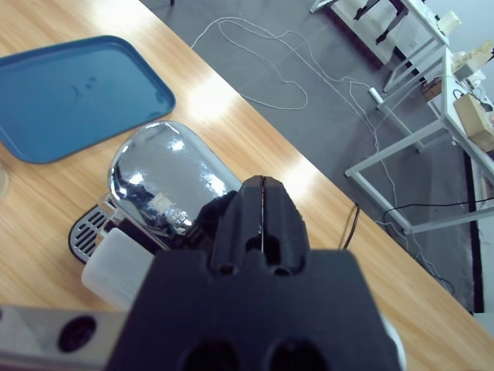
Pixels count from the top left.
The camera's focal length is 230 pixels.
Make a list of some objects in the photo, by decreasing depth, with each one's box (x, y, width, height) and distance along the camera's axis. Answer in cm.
1. cardboard box: [422, 78, 20, 23], 322.8 cm
2. white table: [310, 0, 139, 92], 314.6 cm
3. white table: [345, 47, 149, 187], 118.1 cm
4. cardboard box: [454, 94, 40, 57], 116.2 cm
5. blue tray: [0, 36, 175, 127], 31.2 cm

